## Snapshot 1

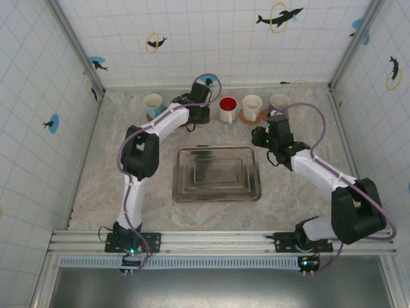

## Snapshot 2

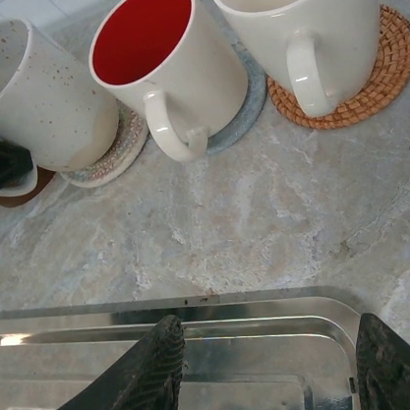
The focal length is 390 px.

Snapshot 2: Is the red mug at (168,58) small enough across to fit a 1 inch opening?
nope

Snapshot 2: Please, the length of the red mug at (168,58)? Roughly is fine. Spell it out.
four inches

